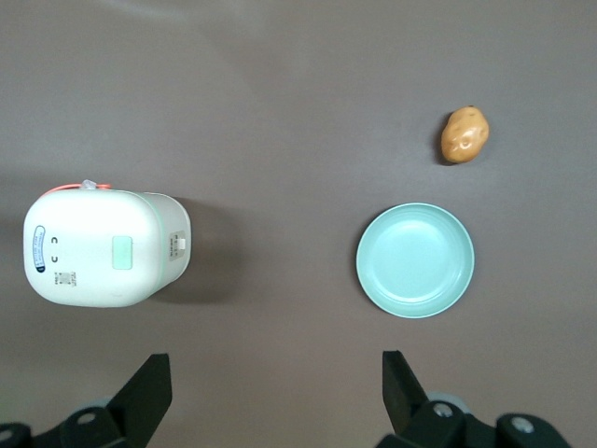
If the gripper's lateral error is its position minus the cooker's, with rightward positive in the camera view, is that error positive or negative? positive
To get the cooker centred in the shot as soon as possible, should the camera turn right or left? left
